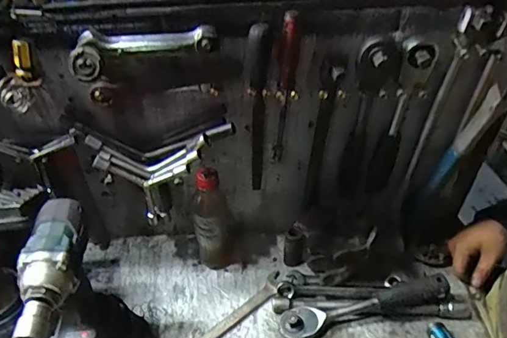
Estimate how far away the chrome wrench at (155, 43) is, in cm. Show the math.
Edges: (68, 65), (214, 28)
Real size across the line of sight ~ 17.5 cm
Size in the image = sqrt((214 - 68)**2 + (65 - 28)**2) = 151 px
Focal length ~ 460 px
Distance = focal length * real size / size in the image = 460 * 17.5 / 151 = 53.3 cm
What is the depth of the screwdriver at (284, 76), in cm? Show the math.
Edges: (293, 10), (279, 161)
Real size across the line of sight ~ 19.5 cm
Size in the image = sqrt((293 - 279)**2 + (161 - 10)**2) = 152 px
Distance = focal length * real size / size in the image = 460 * 19.5 / 152 = 59.0 cm
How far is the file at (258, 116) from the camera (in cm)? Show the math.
Edges: (259, 22), (259, 189)
Real size across the line of sight ~ 22.0 cm
Size in the image = 189 - 22 = 167 px
Distance = focal length * real size / size in the image = 460 * 22.0 / 167 = 60.6 cm
